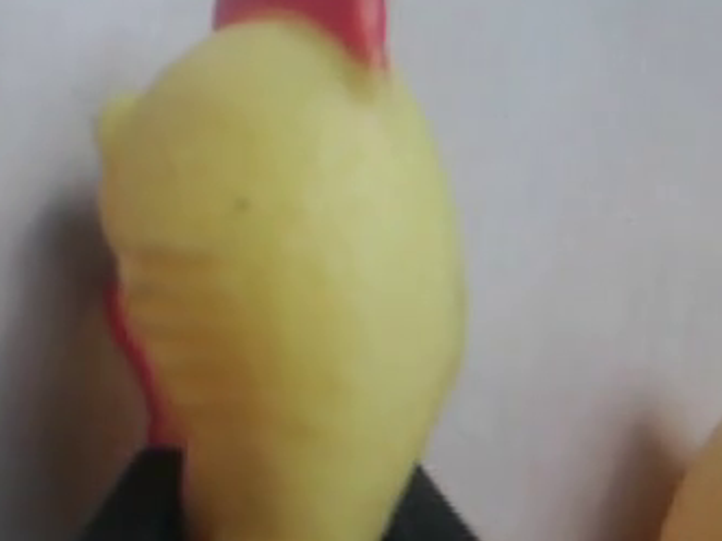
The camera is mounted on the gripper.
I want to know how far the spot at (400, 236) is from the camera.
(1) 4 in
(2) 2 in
(1) 4 in
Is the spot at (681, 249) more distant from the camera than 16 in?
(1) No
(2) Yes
(1) No
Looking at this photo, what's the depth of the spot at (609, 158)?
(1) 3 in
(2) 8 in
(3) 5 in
(2) 8 in
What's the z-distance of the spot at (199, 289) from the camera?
3 in
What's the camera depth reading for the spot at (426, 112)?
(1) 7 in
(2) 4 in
(1) 7 in
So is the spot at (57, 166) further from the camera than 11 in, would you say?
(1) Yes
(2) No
(2) No
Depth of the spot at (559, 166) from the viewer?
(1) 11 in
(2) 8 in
(2) 8 in
